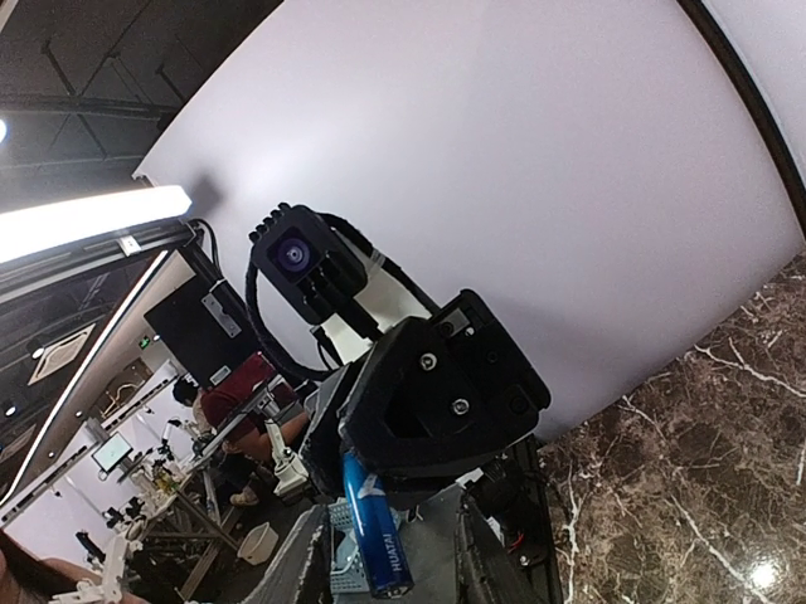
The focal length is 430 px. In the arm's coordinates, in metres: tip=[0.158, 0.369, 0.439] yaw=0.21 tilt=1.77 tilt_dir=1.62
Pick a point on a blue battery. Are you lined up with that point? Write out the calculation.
Blue battery: at (384, 560)
Going straight down, the gripper lands at: (392, 521)
Gap right in the image ≈ -0.003 m
Gap up in the image ≈ -0.012 m
Image right, in the arm's axes = (cos(yaw), sin(yaw)) = (cos(0.21), sin(0.21)) = (0.978, 0.208)
Image up, in the arm's axes = (-sin(yaw), cos(yaw)) = (-0.208, 0.978)
Move = gap right × image right + gap up × image up = -0.003 × (0.978, 0.208) + (-0.012) × (-0.208, 0.978) = (0.000, -0.012) m
Goal = tip + move = (0.158, 0.369) + (0.000, -0.012) = (0.158, 0.357) m
Distance to move = √(0.000² + (-0.012)²) = 0.012 m
Lined up (within 0.02 m)? 0.012 < 0.02, so yes
